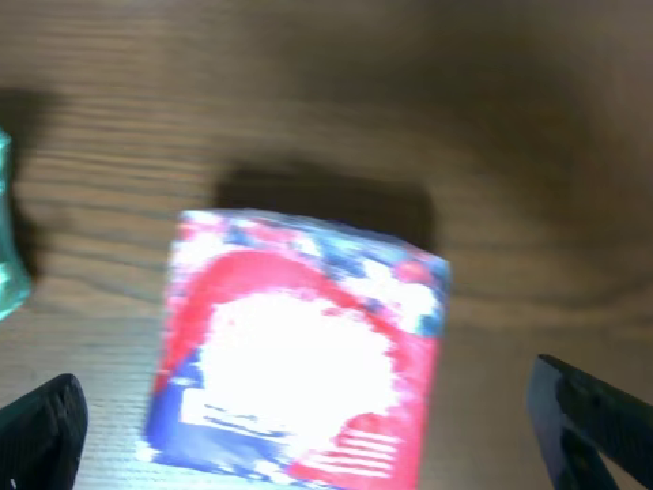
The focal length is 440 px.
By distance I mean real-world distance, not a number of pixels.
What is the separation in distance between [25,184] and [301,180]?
0.16 metres

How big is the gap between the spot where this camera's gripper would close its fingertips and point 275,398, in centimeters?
10.3

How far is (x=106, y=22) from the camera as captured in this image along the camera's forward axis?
0.24m

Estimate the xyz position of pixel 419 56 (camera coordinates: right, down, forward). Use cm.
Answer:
(5.4, -11.0, 26.0)

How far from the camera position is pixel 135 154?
24.4 centimetres

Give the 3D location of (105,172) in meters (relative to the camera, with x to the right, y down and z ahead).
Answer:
(-0.126, -0.042, 0.243)

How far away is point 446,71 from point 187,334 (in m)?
0.20

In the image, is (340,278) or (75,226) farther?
(75,226)

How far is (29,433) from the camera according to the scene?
7.1 cm

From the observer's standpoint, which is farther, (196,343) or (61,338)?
(61,338)

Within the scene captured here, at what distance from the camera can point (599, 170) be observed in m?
0.27

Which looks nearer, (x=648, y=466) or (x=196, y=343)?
(x=648, y=466)

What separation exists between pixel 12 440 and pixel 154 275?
0.18 meters

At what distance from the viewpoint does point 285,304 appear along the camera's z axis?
0.637 feet

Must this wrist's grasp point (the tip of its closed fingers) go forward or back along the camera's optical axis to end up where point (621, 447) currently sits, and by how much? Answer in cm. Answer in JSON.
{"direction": "back", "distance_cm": 2.3}

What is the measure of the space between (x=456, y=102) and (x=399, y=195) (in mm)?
64

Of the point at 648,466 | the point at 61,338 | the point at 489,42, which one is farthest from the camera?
the point at 489,42

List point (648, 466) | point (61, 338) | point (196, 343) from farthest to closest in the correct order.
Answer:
point (61, 338)
point (196, 343)
point (648, 466)

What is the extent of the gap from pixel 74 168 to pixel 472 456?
0.28m

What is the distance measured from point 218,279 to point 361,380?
0.08 metres

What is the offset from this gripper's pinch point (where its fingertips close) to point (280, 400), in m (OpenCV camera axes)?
(-0.013, 0.033, 0.097)

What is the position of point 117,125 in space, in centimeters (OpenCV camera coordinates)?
(-11.9, -6.8, 24.3)

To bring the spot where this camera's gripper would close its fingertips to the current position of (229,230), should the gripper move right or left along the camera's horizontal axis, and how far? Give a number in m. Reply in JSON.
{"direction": "left", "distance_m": 0.036}

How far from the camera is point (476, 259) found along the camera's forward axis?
0.26 metres

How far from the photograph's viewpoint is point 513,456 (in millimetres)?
266

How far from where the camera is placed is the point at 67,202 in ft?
0.79

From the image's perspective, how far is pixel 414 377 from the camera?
199mm
